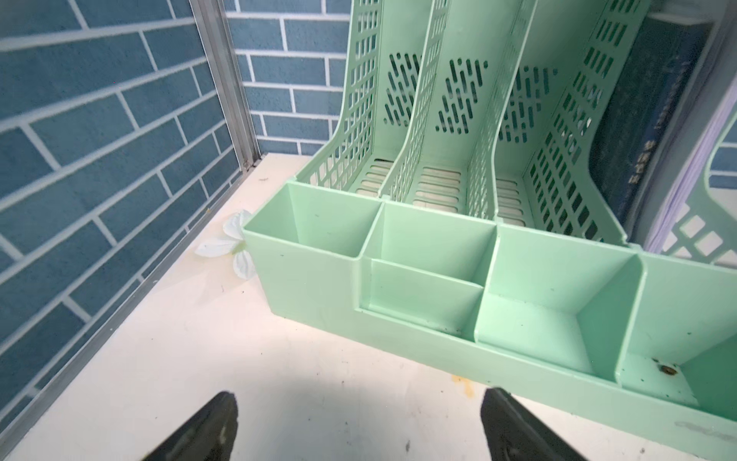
Q1. Need depth of the mint-green file rack @ x=438, y=260 from the camera. I need it in metres.
A1. around 0.21 m

Q2. Is the mint-green file rack @ x=438, y=260 right of the gripper or left of it?
A2. right

